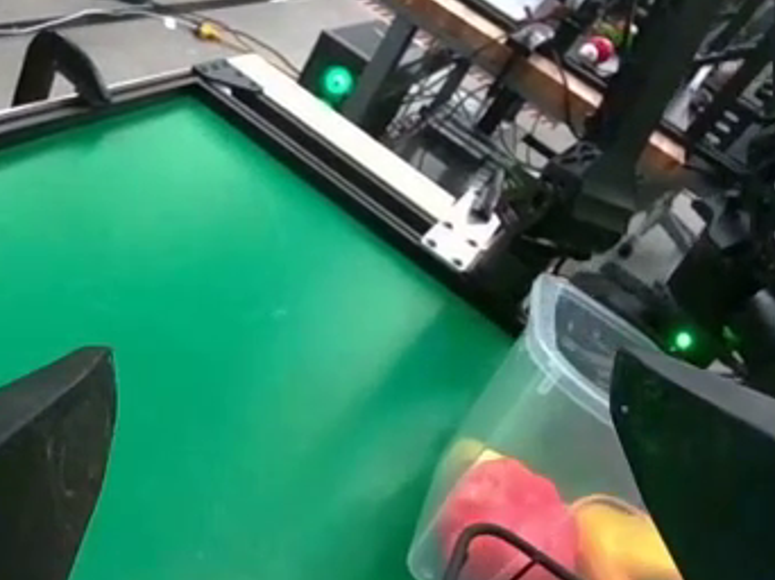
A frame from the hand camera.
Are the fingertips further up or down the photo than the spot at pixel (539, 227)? In the photo, the fingertips appear further down.
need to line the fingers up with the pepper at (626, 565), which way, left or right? For the pepper at (626, 565), it's right.
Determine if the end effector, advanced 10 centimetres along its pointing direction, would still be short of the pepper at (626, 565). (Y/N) Y
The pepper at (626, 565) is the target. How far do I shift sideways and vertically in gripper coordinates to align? It's 14.7 centimetres right and 21.0 centimetres down in the gripper's frame.
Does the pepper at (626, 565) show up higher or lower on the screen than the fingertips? The pepper at (626, 565) is lower in the 2D image.
